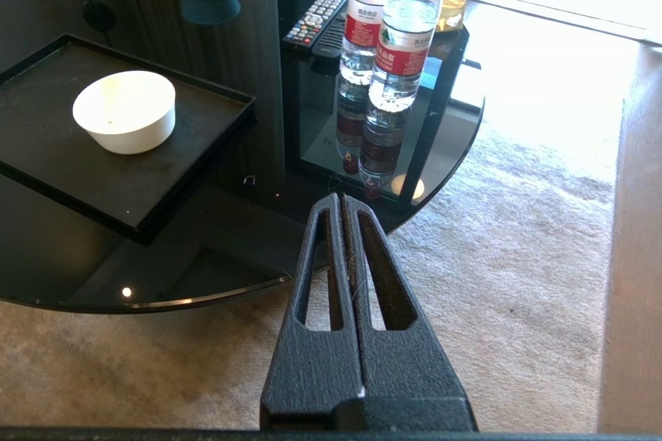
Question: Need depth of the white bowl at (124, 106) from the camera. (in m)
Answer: Around 0.512 m

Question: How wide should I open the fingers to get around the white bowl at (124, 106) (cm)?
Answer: Around 11.5 cm

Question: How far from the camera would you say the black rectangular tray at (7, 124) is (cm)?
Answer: Around 51.3 cm

